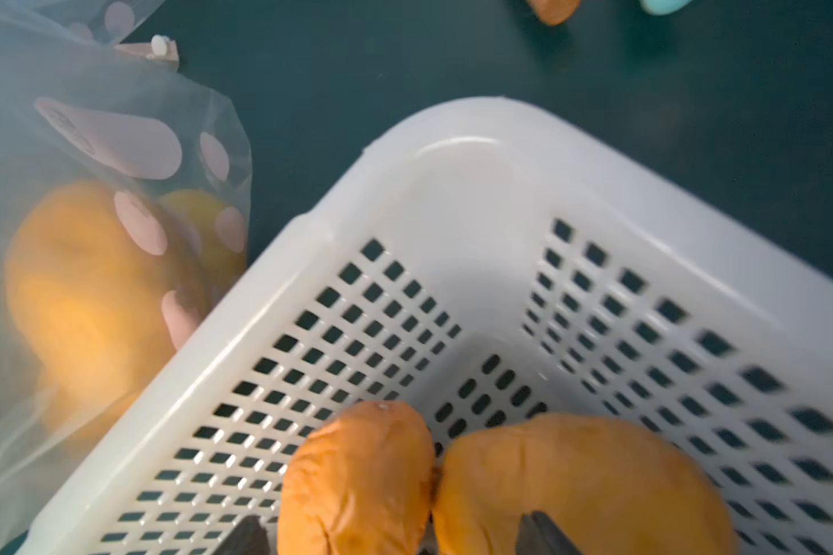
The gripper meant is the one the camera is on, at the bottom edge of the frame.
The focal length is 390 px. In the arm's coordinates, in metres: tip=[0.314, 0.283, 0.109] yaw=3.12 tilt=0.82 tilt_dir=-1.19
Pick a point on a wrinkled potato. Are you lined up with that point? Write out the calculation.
Wrinkled potato: at (352, 518)
Spot straight below the gripper: (434, 516)
Gap right in the picture ≈ -0.021 m
Gap up in the picture ≈ 0.001 m
Picture right, in the arm's axes = (cos(yaw), sin(yaw)) = (cos(3.12), sin(3.12)) = (-1.000, 0.022)
Picture up, in the arm's axes = (-sin(yaw), cos(yaw)) = (-0.022, -1.000)
Move = gap right · picture right + gap up · picture up = -0.021 · (-1.000, 0.022) + 0.001 · (-0.022, -1.000) = (0.021, -0.001) m
Target = tip + move = (0.314, 0.283) + (0.021, -0.001) = (0.335, 0.282) m
Length of the move = √(0.021² + (-0.001)²) = 0.021 m
Lined up (within 0.02 m)? 0.021 ≥ 0.02, so no
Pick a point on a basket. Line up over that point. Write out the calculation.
Basket: at (459, 172)
Spot straight below the gripper: (434, 516)
Gap right in the picture ≈ 0.021 m
Gap up in the picture ≈ 0.095 m
Picture right, in the arm's axes = (cos(yaw), sin(yaw)) = (cos(3.12), sin(3.12)) = (-1.000, 0.022)
Picture up, in the arm's axes = (-sin(yaw), cos(yaw)) = (-0.022, -1.000)
Move = gap right · picture right + gap up · picture up = 0.021 · (-1.000, 0.022) + 0.095 · (-0.022, -1.000) = (-0.023, -0.095) m
Target = tip + move = (0.314, 0.283) + (-0.023, -0.095) = (0.291, 0.188) m
Length of the move = √((-0.023)² + (-0.095)²) = 0.098 m
Lined up before the move (within 0.02 m)? 0.098 ≥ 0.02, so no
